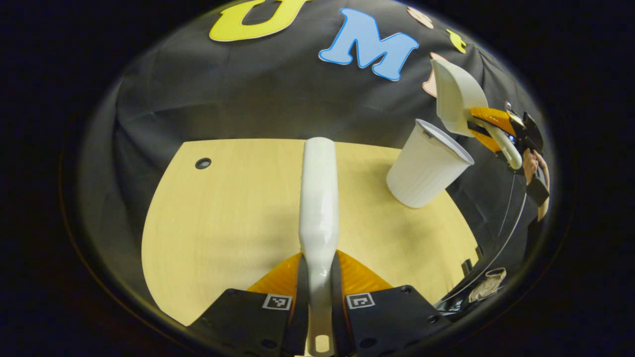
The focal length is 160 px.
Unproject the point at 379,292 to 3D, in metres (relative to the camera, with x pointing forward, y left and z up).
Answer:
(0.066, -0.037, -0.075)

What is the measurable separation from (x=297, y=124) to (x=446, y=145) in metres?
0.493

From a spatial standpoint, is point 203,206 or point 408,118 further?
point 408,118

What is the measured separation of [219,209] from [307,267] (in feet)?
1.022

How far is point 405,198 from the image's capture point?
45.6 centimetres

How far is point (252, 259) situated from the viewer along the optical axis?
10.47 inches

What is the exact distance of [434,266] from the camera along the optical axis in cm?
30.9

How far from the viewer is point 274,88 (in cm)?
41.7

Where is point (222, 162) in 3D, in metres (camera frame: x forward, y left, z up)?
(0.438, 0.297, 0.068)

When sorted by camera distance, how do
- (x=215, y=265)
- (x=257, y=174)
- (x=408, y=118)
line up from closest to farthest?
(x=215, y=265) → (x=257, y=174) → (x=408, y=118)

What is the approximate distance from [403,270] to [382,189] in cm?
31.0

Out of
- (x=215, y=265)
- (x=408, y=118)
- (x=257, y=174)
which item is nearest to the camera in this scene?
(x=215, y=265)

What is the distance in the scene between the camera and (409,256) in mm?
333

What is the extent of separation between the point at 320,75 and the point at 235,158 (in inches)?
16.59

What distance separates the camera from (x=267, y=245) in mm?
297

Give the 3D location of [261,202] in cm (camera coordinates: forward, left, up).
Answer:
(37.4, 13.8, -5.9)

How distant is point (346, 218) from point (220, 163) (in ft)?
1.377

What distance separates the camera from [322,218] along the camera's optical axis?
0.399ft

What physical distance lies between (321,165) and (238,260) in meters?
0.278

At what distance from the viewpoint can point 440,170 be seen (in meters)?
0.328

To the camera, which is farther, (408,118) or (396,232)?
(408,118)

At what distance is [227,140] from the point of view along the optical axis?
20.50 inches

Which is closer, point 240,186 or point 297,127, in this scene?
point 240,186
